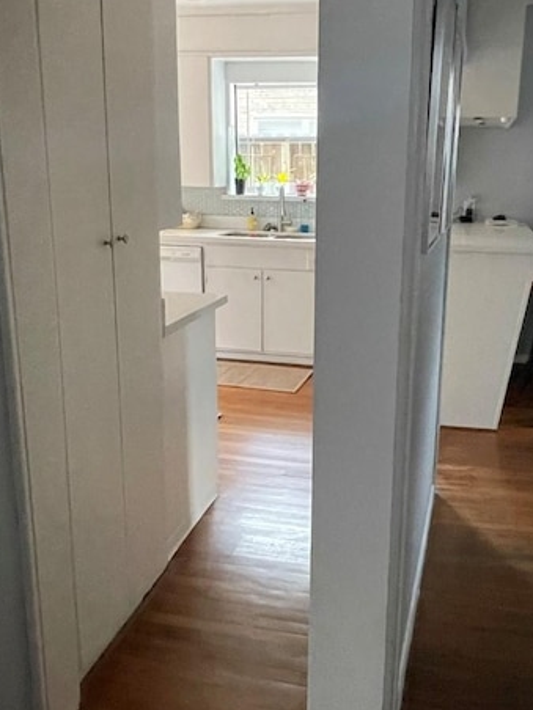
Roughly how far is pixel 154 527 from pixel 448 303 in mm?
1927

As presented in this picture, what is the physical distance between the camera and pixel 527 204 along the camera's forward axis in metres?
4.55

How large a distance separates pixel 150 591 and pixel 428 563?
3.15 feet

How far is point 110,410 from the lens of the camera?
1.93 m

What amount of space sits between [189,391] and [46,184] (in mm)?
1143

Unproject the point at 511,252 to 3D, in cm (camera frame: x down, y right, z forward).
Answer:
(-50, 120, 332)

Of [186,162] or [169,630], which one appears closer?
[169,630]

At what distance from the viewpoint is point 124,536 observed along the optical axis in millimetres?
2082

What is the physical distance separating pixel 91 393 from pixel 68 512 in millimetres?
298

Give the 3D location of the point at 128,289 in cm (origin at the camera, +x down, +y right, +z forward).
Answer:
(-18, -38, 198)

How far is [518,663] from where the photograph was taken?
6.41 ft

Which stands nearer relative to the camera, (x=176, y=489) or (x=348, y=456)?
(x=348, y=456)

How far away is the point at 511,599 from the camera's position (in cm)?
223

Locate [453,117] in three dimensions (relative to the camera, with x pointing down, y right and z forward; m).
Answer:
(-0.81, 0.64, 2.32)

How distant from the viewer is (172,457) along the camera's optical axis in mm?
2444

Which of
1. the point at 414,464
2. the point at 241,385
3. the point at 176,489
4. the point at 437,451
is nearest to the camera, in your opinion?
the point at 414,464

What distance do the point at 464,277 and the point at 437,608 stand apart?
181 centimetres

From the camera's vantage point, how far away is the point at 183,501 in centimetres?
259

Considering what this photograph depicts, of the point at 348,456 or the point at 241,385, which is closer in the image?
the point at 348,456

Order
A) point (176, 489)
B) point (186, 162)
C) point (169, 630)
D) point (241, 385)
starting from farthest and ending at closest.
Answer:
1. point (186, 162)
2. point (241, 385)
3. point (176, 489)
4. point (169, 630)

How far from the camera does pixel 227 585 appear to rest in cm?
234

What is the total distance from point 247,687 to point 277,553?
65cm

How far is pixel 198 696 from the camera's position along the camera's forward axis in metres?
1.87
